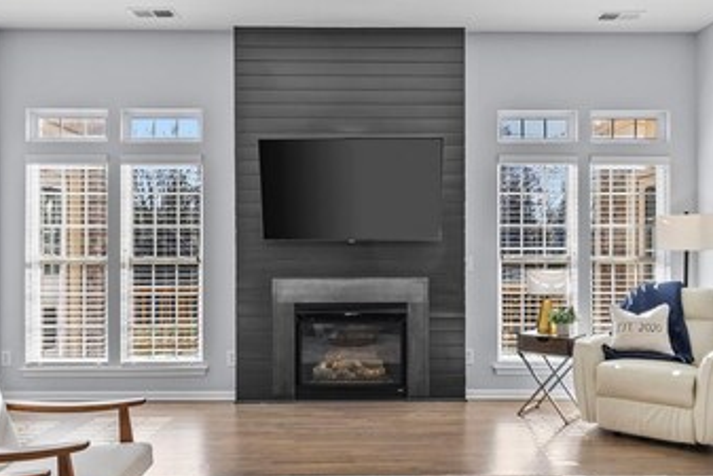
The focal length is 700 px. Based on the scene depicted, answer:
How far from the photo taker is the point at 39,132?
613 centimetres

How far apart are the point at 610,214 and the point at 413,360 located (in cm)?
214

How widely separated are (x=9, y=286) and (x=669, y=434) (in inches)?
207

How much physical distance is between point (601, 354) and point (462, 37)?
2.88m

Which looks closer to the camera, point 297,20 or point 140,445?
point 140,445

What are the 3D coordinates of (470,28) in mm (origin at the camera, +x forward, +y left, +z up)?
(5929, -973, 1772)

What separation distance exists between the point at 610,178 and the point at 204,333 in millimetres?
3763

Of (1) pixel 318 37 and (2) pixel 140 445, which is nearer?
(2) pixel 140 445

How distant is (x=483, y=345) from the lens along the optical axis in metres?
5.99

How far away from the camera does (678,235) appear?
5325 millimetres

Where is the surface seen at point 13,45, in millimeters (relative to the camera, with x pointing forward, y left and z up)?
(6062, 2896, 1631)

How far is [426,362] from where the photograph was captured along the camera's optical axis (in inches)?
234

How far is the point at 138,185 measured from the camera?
609 cm

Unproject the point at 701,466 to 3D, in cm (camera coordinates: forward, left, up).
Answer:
(411, -206, -136)

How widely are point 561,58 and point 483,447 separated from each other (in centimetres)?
341

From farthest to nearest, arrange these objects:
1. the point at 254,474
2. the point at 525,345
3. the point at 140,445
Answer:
the point at 525,345 → the point at 254,474 → the point at 140,445

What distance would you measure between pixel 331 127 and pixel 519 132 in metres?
1.64

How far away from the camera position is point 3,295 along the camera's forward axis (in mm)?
6026

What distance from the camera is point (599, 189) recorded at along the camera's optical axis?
239 inches

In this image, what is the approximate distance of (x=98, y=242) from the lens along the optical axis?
6.10m

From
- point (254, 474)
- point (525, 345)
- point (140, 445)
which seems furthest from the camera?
point (525, 345)

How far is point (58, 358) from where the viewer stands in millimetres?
6061
